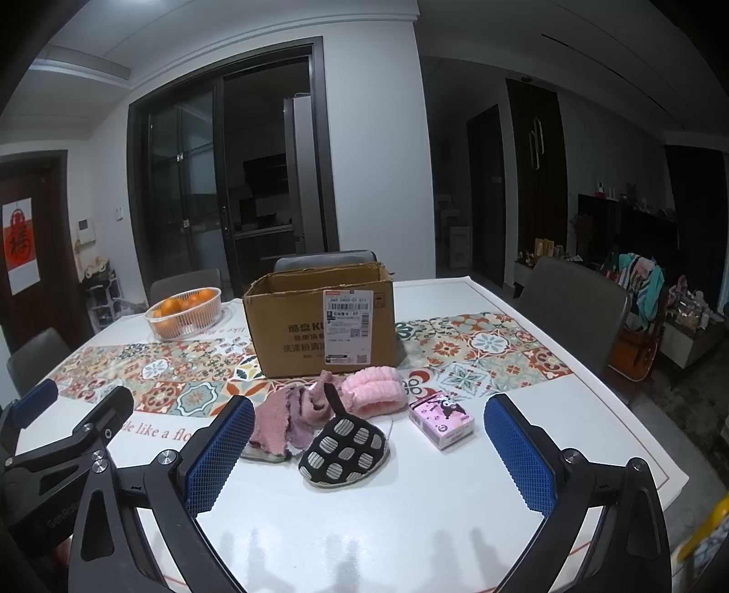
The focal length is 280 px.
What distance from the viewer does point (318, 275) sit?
54.1 centimetres

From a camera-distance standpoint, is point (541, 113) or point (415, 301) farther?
point (541, 113)

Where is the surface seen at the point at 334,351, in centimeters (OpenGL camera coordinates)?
(-5.4, -6.0, -44.6)

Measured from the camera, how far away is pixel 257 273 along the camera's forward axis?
357.6cm

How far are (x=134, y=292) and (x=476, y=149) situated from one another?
4.003m

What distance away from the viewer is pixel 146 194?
148.2cm

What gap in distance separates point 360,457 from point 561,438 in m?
0.259

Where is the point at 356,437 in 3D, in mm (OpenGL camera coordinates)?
(-12, -123, -263)

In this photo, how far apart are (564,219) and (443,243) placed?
67.45 inches

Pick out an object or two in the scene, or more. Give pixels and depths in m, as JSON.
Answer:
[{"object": "small pink printed tissue pack", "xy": [441, 422], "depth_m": 0.306}, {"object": "open brown cardboard box", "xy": [319, 329], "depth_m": 0.429}, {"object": "white table", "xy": [410, 493], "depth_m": 0.251}, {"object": "fluffy pale pink headband", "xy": [374, 395], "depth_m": 0.344}, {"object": "crumpled mauve-pink knitted cloth", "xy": [278, 424], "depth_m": 0.317}]

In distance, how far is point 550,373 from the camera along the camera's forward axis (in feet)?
1.311

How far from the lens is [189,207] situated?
1.591 m

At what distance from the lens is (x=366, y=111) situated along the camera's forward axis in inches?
53.01

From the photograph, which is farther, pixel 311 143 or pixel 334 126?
pixel 311 143

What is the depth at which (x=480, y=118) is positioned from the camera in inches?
101.85

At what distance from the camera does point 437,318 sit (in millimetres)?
639

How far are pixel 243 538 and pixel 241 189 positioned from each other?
4055 mm

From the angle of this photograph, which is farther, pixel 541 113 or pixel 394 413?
pixel 541 113
